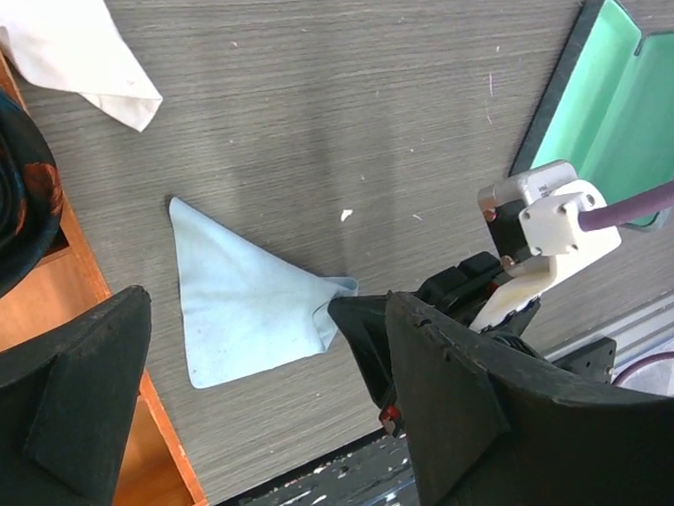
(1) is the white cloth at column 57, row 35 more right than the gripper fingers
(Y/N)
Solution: N
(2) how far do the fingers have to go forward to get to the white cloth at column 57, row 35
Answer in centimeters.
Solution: Roughly 13.0 centimeters
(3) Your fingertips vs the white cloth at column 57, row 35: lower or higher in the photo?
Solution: Lower
